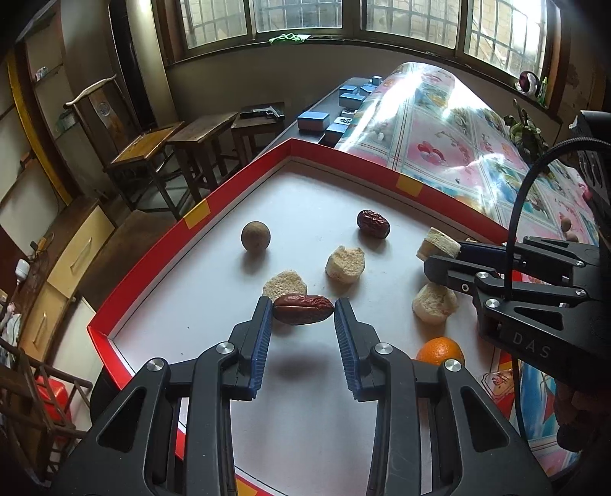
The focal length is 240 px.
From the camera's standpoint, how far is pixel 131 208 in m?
1.244

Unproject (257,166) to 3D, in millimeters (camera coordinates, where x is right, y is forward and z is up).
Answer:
(-43, 210, 79)

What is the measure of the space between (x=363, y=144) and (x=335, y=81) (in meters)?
1.159

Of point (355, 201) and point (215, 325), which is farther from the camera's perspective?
point (355, 201)

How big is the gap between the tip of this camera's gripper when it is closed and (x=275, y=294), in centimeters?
1.9

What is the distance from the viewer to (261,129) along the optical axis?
1016 millimetres

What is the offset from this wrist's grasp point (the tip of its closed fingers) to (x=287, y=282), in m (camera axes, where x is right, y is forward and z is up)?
(-0.009, 0.010, 0.015)

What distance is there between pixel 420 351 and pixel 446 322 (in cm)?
4.3

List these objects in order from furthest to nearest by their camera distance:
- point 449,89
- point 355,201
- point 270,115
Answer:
point 270,115 → point 449,89 → point 355,201

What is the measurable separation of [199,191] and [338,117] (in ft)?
4.083

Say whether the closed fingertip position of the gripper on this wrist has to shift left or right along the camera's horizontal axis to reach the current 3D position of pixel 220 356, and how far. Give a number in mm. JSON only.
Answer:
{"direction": "left", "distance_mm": 28}

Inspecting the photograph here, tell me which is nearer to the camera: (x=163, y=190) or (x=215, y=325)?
(x=215, y=325)

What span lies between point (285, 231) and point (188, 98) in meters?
1.819

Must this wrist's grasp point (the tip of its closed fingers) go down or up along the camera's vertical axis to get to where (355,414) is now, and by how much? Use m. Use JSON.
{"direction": "down", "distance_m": 0.059}

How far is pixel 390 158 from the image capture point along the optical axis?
25.7 centimetres

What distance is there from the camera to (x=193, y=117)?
57.87 inches

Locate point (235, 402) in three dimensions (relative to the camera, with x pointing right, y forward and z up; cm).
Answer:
(-3.8, 11.0, -8.8)

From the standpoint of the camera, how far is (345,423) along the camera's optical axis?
0.104m

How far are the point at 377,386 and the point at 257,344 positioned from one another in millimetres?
46

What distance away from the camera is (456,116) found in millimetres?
318

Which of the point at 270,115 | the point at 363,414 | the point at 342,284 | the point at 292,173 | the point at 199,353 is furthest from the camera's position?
the point at 270,115

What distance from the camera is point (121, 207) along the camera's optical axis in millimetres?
1295

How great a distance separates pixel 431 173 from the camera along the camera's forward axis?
25.7cm

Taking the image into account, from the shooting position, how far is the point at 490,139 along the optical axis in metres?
0.333

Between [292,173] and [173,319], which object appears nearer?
[173,319]

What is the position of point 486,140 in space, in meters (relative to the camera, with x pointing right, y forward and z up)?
(0.370, 0.326, 0.219)

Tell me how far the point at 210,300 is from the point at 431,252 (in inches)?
6.17
